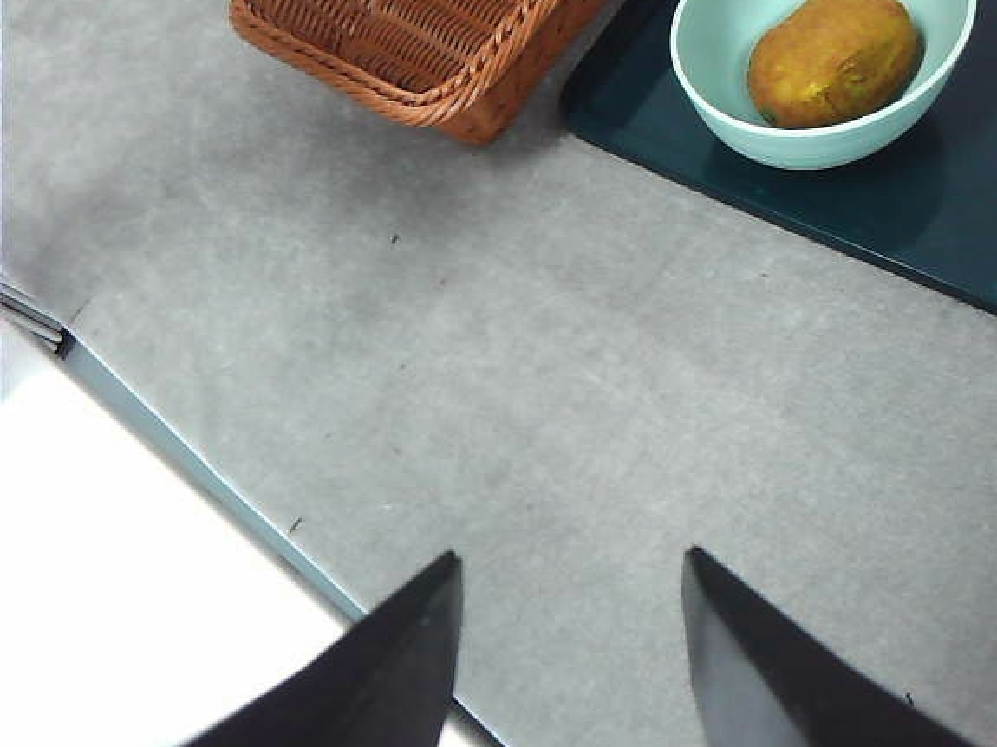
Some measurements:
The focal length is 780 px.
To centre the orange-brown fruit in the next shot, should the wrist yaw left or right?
Right.
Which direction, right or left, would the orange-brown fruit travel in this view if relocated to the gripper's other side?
Left.
